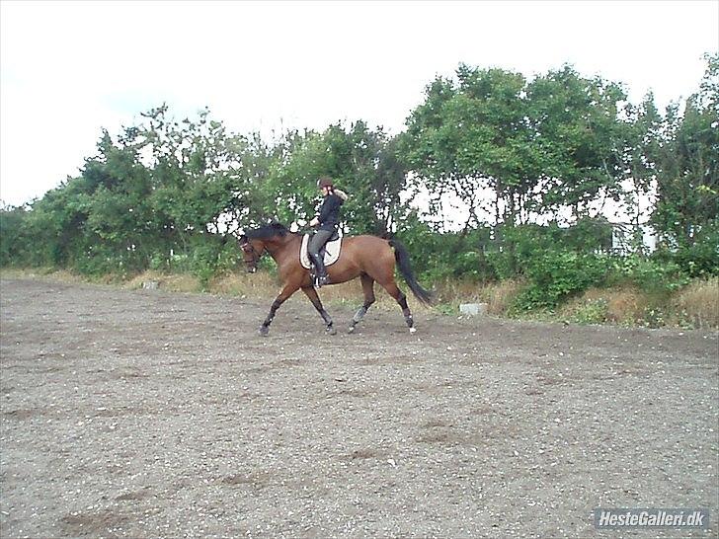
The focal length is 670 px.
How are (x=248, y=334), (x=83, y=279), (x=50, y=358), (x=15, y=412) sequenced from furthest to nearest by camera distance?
(x=83, y=279) → (x=248, y=334) → (x=50, y=358) → (x=15, y=412)

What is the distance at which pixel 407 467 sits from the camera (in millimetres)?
4594

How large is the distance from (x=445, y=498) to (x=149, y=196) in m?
19.1

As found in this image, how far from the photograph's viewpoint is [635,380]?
7129 millimetres

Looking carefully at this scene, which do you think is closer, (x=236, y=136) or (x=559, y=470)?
(x=559, y=470)

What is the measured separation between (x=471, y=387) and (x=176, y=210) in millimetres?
14909

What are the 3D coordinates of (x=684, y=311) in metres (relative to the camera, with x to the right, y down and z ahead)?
(5.14, 0.66, 10.66)

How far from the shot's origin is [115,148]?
22.5 metres

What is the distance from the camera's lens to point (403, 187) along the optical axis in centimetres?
1472

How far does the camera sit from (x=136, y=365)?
27.4 feet

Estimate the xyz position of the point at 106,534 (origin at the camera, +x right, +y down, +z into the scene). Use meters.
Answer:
(-1.40, 1.46, 3.71)

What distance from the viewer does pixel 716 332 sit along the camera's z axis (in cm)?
1005

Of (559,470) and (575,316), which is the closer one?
(559,470)

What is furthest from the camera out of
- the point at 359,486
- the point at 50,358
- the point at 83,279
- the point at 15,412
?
the point at 83,279

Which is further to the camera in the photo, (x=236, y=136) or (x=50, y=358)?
(x=236, y=136)

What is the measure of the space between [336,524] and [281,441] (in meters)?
1.51

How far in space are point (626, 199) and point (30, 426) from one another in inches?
413

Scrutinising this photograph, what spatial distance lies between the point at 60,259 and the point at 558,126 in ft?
71.6

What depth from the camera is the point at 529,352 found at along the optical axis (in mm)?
8797

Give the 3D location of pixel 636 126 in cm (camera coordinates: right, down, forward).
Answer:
(504, -260, 1227)

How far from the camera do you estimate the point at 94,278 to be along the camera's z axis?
79.6 ft

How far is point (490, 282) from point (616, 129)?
3670 mm

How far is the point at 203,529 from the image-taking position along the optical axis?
12.3ft
